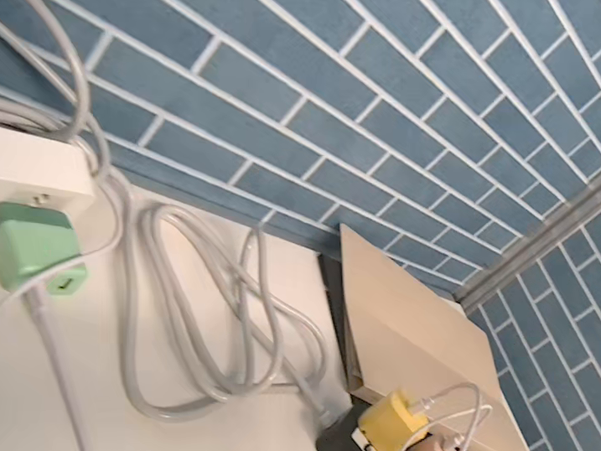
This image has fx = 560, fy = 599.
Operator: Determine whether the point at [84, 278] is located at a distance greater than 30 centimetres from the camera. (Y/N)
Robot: Y
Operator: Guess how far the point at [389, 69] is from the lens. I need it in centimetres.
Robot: roughly 56.7 centimetres
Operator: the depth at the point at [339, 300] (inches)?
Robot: roughly 24.5 inches
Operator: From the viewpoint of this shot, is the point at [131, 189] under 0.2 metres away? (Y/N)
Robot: N
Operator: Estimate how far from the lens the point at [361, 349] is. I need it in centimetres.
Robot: roughly 54.9 centimetres
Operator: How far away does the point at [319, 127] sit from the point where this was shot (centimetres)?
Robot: roughly 59.4 centimetres
